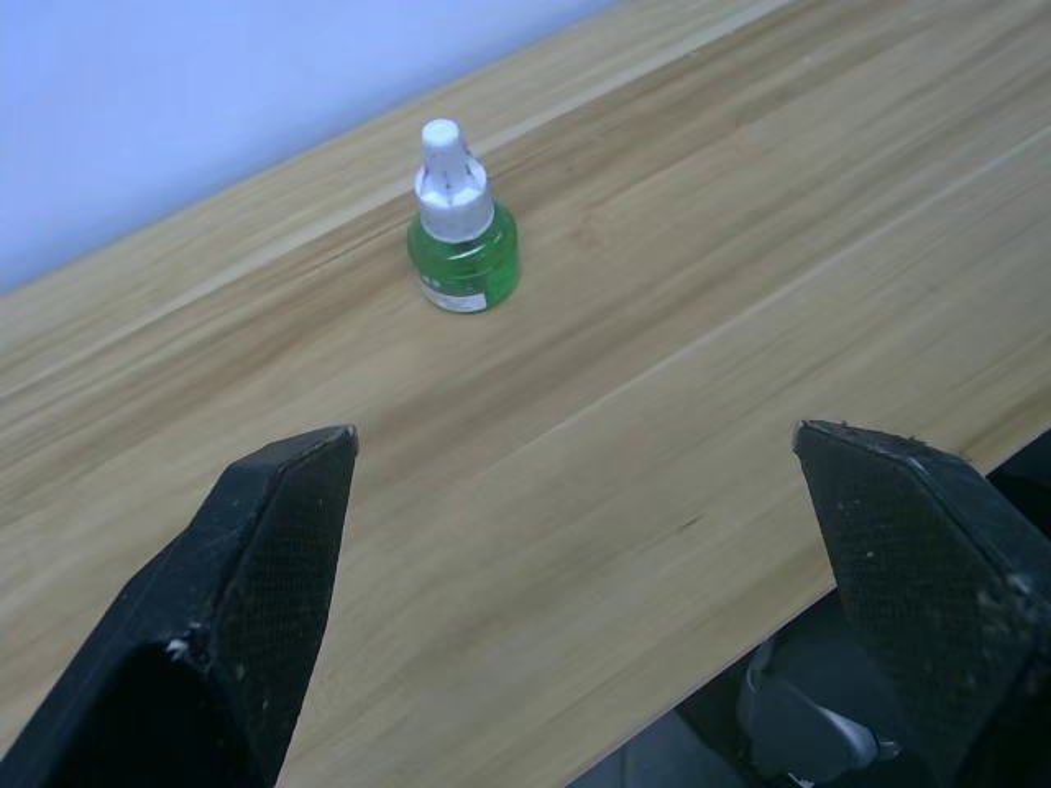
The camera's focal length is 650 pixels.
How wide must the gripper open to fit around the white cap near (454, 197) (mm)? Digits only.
26

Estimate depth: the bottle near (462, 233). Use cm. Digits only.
25.4

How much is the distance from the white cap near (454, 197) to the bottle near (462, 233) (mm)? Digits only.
17

